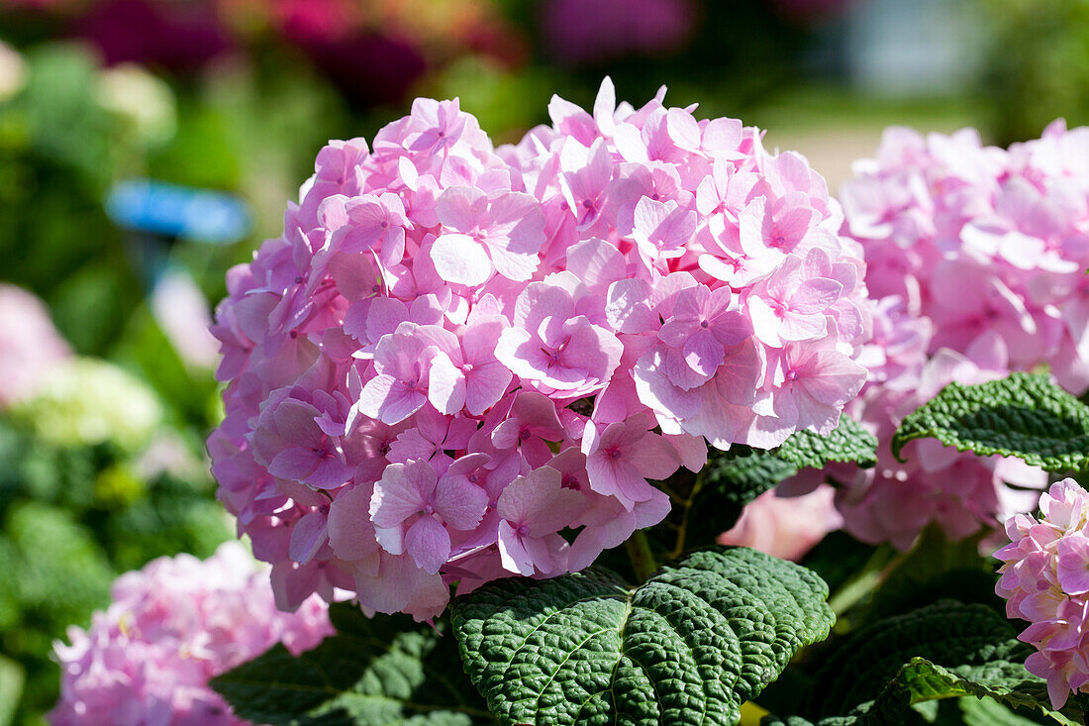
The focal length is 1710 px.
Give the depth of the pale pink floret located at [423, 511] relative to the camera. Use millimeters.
471

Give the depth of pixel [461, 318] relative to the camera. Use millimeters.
484

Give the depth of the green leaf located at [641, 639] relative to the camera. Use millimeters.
462

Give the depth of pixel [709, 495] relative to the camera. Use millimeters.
550

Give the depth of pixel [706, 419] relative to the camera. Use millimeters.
472

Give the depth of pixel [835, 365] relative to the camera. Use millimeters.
485

